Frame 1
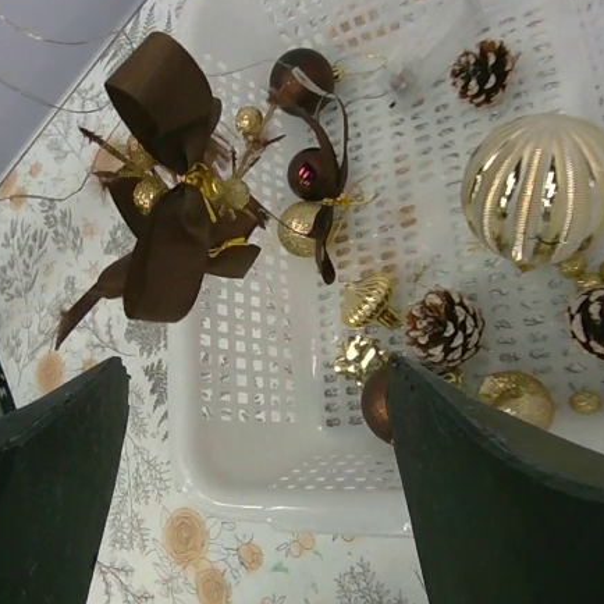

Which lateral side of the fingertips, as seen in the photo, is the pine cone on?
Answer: right
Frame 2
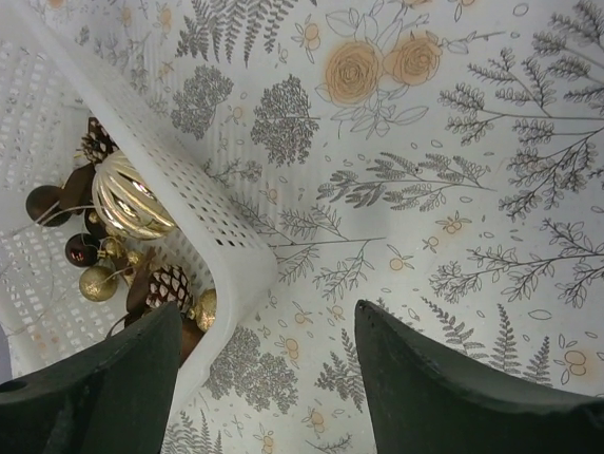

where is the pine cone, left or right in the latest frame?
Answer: left
